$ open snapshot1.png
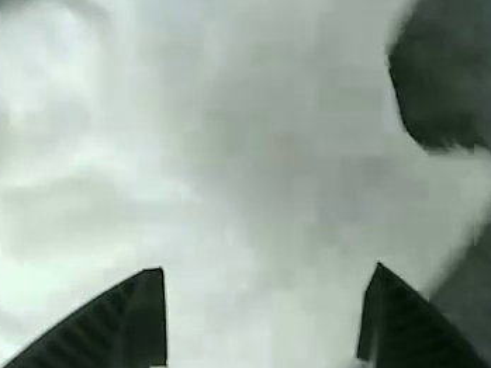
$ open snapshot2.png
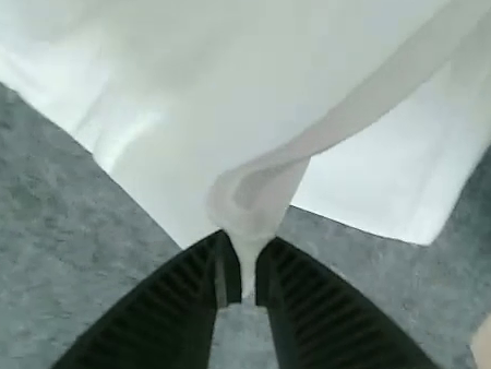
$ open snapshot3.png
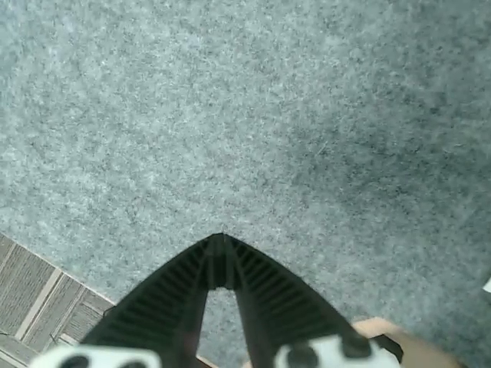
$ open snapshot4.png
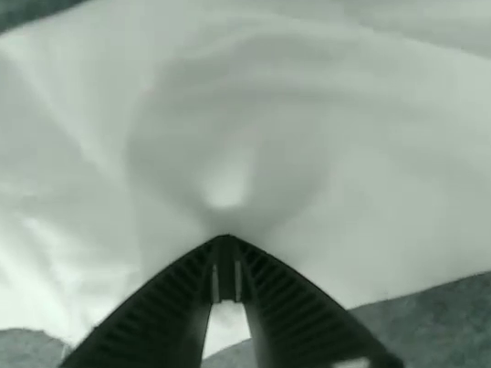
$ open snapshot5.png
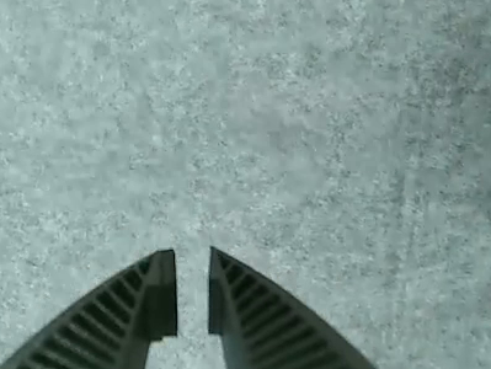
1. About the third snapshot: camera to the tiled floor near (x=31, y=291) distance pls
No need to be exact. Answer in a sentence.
The tiled floor near (x=31, y=291) sits 103 centimetres from the camera.
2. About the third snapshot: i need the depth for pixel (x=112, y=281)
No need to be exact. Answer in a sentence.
The distance between the camera and pixel (x=112, y=281) comes out to 21 centimetres.
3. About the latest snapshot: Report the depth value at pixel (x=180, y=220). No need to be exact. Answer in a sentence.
Looking through the camera, pixel (x=180, y=220) is about 32 centimetres away.
